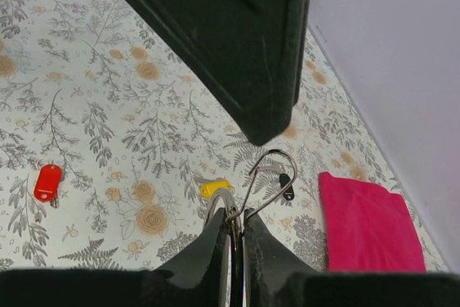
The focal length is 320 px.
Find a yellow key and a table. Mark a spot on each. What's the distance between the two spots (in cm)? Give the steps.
Yellow key: at (213, 187), depth ≈ 46.2 cm
Table: at (98, 122), depth ≈ 44.2 cm
Offset in the image plane ≈ 18.3 cm
Depth offset = 46.2 − 44.2 = 2.0 cm
Total distance = √(offset in the image plane² + depth offset²) = √(18.3² + 2.0²) = 18.4 cm
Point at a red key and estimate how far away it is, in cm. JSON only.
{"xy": [46, 182], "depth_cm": 36.8}
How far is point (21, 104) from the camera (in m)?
0.407
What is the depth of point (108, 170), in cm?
41.2
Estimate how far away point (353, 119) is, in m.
0.718
